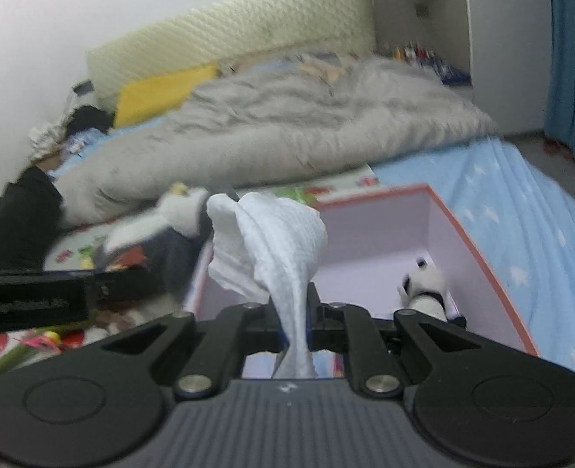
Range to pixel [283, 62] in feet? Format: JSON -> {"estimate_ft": 4}
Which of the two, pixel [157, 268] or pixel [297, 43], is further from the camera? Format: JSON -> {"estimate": "pixel [297, 43]"}
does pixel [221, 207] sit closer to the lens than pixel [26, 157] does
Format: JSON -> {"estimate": true}
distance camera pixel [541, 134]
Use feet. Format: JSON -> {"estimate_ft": 6}
